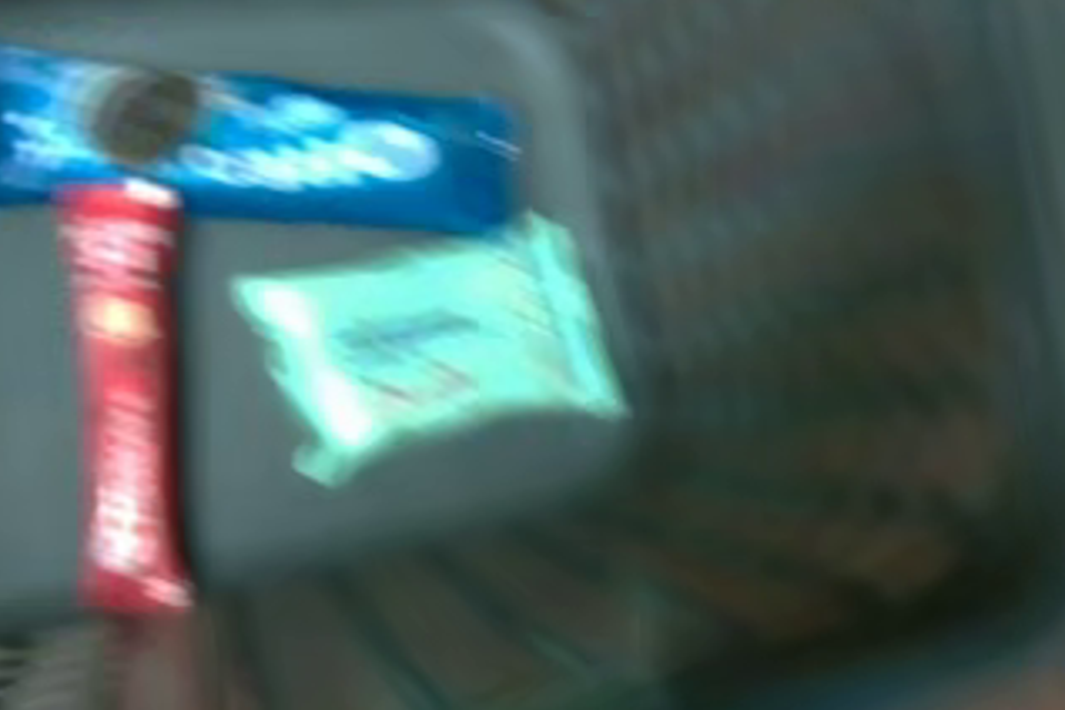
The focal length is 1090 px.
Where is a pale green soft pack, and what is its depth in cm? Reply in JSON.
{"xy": [433, 339], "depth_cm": 42.7}
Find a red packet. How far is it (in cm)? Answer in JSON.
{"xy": [122, 216], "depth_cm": 39.7}
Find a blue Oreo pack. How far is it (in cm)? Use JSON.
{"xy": [269, 149], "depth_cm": 41.5}
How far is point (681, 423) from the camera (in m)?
0.430
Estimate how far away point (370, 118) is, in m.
0.430
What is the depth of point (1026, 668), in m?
0.242
